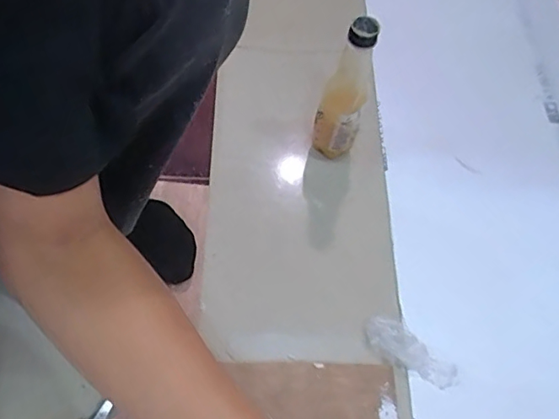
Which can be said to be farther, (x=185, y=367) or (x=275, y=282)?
(x=275, y=282)

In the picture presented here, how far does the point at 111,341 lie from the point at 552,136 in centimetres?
71.1

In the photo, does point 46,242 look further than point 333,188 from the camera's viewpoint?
No

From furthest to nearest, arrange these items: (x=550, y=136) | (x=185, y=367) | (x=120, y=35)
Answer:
(x=550, y=136) > (x=185, y=367) > (x=120, y=35)

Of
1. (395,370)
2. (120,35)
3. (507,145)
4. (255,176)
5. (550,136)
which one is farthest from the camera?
(507,145)

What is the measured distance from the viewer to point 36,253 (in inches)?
11.74

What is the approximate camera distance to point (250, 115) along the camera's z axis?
27.33 inches

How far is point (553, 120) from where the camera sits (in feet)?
2.52

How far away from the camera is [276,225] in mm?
639

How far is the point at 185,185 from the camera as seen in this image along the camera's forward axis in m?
0.64

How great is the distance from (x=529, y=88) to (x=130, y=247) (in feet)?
2.40

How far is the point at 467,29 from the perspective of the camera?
3.549 feet

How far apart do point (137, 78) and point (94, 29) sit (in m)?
0.04

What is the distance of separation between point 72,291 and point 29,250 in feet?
0.11

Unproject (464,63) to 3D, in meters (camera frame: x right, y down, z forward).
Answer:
(0.378, -0.299, 1.092)

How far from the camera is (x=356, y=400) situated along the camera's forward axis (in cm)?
53.0

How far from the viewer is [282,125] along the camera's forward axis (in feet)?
2.30

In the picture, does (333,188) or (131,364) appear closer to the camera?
(131,364)

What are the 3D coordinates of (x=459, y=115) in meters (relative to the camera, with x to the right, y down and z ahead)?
(0.360, -0.188, 1.068)

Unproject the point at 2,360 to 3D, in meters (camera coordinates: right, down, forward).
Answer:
(-0.286, 0.156, 0.525)

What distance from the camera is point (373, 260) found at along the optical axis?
2.037 ft

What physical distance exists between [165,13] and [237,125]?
1.410ft

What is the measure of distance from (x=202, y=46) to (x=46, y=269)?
0.514ft
